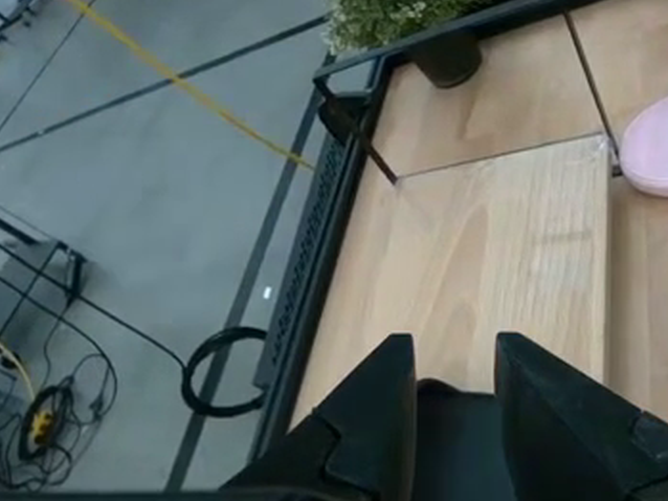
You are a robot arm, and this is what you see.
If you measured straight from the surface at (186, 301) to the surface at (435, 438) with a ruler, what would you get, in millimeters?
Straight line: 1952 millimeters.
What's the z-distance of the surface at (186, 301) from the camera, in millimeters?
The surface at (186, 301) sits about 2244 millimeters away.
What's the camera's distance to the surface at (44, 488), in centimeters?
Looks like 212.9 centimeters.
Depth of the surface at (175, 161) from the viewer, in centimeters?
Maybe 292.5 centimeters.
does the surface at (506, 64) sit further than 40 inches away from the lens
No
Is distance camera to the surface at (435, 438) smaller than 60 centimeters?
Yes
